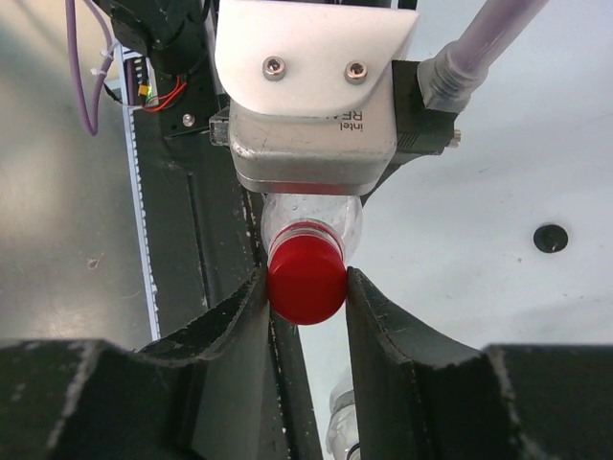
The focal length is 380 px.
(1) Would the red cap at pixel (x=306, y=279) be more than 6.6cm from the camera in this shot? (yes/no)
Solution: yes
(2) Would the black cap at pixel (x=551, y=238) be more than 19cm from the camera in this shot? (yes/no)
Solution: yes
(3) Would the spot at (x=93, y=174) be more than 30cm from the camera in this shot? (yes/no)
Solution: yes
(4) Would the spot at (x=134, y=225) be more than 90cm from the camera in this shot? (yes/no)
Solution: no
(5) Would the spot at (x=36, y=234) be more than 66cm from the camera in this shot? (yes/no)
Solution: no
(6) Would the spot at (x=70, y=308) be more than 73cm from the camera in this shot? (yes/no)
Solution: no
